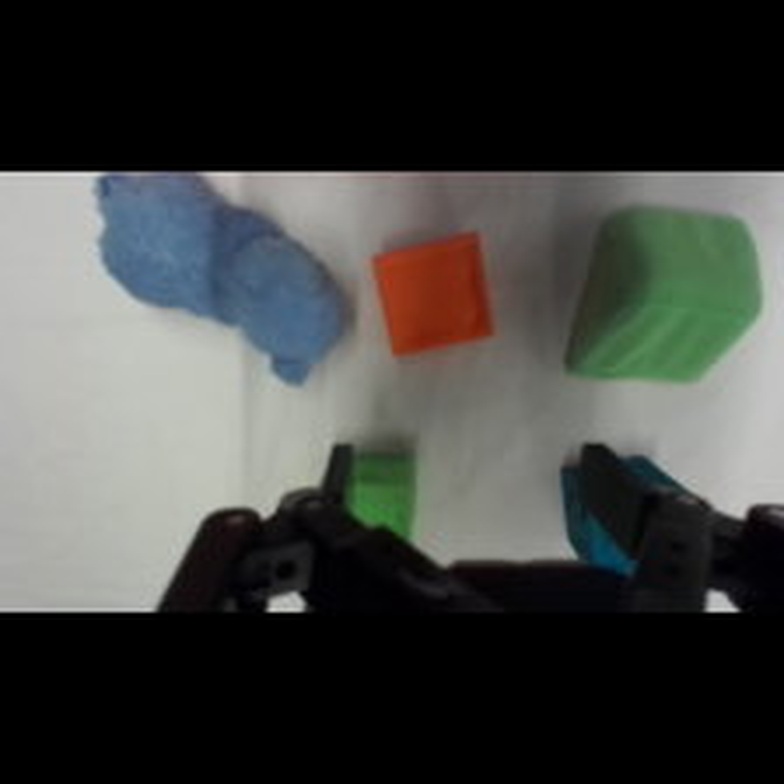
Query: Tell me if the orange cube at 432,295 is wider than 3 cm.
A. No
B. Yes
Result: B
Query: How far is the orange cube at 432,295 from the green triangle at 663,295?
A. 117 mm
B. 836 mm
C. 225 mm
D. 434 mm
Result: A
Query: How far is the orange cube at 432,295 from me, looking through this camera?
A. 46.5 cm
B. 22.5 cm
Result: B
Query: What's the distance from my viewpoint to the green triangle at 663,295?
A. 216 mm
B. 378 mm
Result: A
